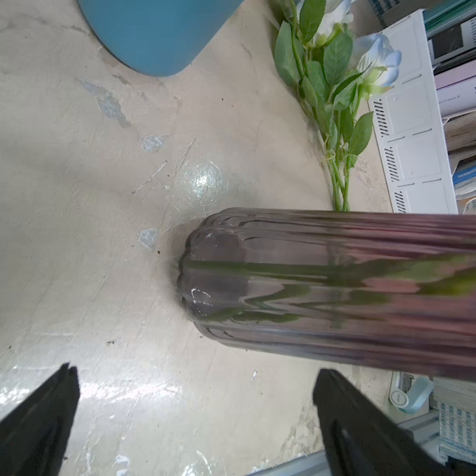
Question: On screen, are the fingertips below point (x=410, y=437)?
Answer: no

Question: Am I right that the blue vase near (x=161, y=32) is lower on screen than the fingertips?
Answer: no

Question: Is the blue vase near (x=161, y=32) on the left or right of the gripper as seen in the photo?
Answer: left

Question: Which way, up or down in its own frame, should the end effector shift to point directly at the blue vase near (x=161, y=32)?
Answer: up

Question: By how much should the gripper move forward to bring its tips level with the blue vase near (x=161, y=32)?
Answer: about 13.5 cm

